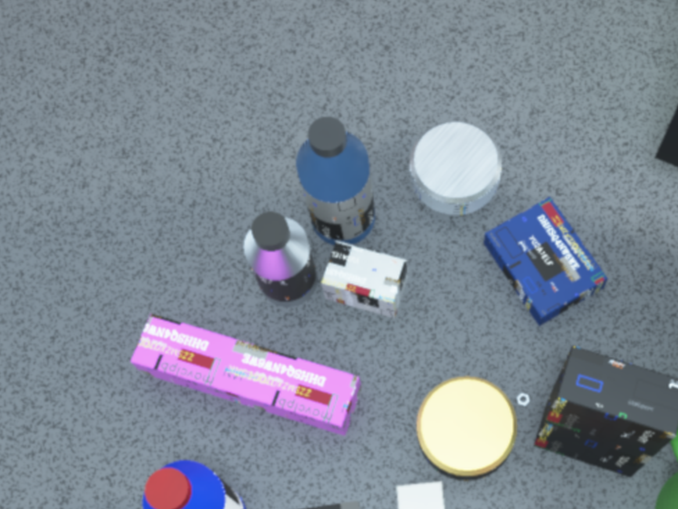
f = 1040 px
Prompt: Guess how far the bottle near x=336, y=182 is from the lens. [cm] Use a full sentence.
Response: The camera sees the bottle near x=336, y=182 at a depth of 85.9 cm.

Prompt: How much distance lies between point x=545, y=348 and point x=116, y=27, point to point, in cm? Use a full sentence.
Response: Point x=545, y=348 and point x=116, y=27 are 53.5 cm apart.

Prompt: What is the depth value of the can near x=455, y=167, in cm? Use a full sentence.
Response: The distance between the lens and the can near x=455, y=167 is 95.4 cm.

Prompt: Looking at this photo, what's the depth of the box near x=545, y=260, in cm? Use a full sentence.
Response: The camera's distance to the box near x=545, y=260 comes out to 92.2 cm.

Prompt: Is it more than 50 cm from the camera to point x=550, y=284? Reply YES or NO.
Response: YES

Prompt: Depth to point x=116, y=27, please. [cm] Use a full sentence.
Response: The depth of point x=116, y=27 is 107.8 cm.

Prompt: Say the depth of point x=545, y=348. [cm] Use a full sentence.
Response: The distance from the camera to point x=545, y=348 is 92.0 cm.

